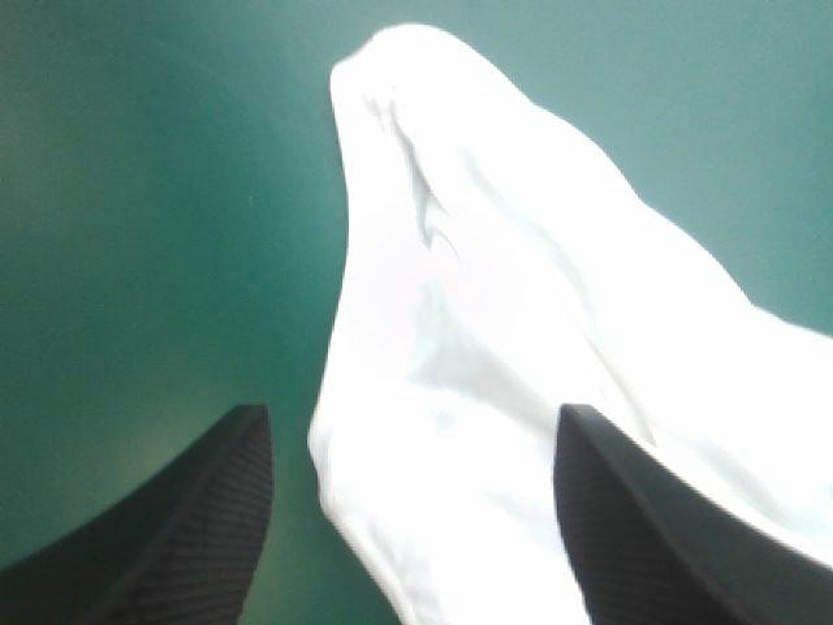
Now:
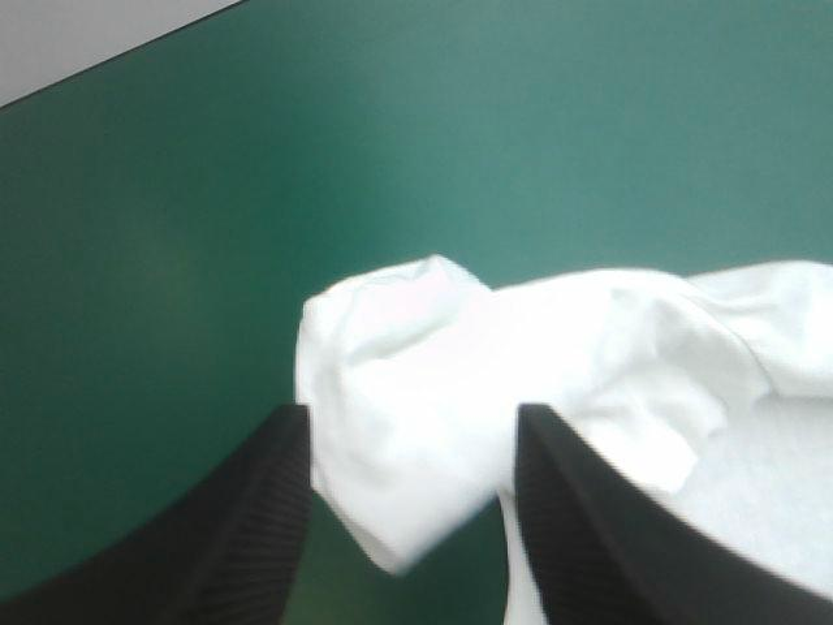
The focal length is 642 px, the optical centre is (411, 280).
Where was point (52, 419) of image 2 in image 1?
out of view
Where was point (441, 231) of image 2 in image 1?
out of view
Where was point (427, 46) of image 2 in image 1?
out of view
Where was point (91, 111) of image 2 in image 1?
out of view
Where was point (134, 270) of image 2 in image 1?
out of view
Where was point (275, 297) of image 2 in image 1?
out of view
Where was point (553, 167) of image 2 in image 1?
out of view
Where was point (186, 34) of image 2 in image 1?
out of view
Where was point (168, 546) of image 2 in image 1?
on the gripper
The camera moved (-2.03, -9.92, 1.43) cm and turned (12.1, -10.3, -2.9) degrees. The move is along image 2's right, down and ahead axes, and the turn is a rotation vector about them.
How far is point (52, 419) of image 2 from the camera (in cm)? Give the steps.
Match in image 1: out of view, so can't triangulate
Estimated depth ≈ 30.7 cm
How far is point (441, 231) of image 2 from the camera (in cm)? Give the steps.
Match in image 1: out of view, so can't triangulate
Estimated depth ≈ 29.4 cm
